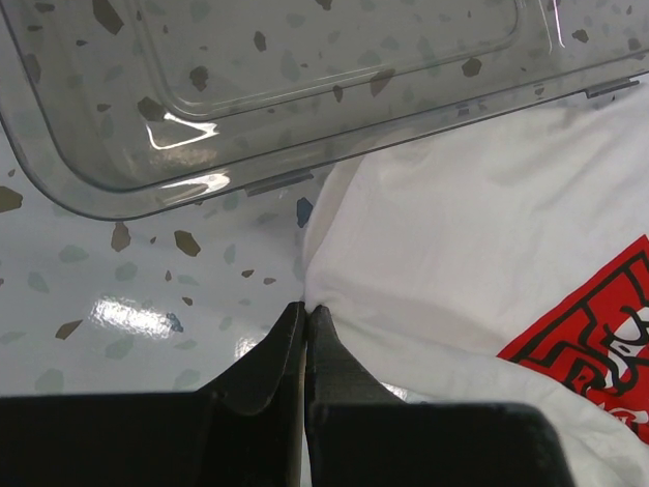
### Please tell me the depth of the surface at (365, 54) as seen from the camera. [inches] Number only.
12

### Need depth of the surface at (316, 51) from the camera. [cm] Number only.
29

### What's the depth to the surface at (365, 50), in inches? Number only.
12

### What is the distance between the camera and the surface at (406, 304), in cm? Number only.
30

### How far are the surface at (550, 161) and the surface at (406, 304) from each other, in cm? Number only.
18

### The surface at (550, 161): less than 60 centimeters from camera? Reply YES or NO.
YES

